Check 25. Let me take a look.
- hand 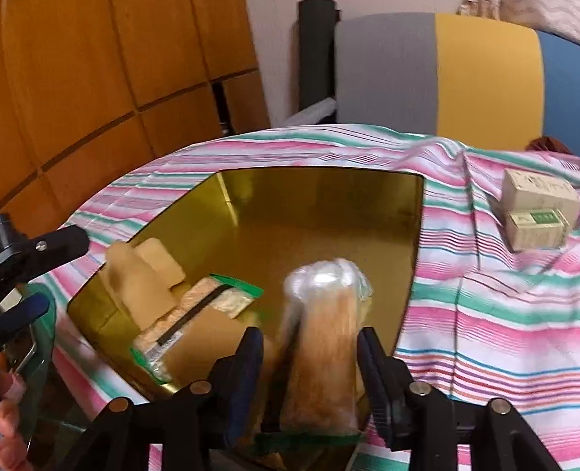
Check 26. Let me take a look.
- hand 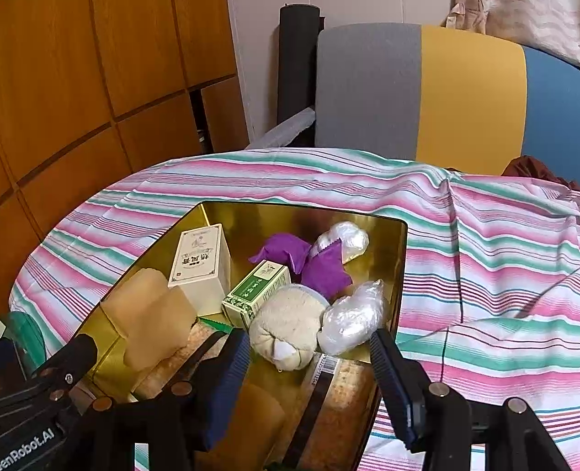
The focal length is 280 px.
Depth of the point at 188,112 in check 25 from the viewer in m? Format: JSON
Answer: {"estimate_m": 0.988}
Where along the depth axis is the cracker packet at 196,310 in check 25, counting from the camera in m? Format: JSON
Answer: {"estimate_m": 0.199}
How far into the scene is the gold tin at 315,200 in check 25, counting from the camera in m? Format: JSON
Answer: {"estimate_m": 0.343}
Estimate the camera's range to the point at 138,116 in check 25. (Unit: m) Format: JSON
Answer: {"estimate_m": 0.798}
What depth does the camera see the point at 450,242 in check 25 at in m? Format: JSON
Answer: {"estimate_m": 0.241}
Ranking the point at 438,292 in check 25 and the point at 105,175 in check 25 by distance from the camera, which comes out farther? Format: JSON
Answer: {"estimate": "point at 105,175 in check 25"}
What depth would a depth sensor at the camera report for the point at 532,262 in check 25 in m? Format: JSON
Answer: {"estimate_m": 0.197}
